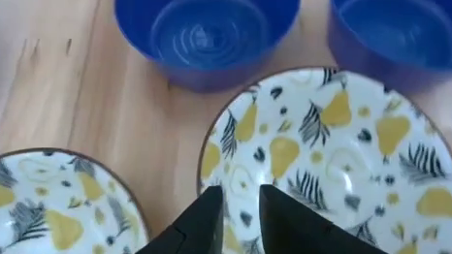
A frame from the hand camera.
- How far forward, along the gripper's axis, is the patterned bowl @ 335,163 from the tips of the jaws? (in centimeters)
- Approximately 8.1 centimeters.
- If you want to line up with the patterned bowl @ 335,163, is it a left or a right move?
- I'd say right.
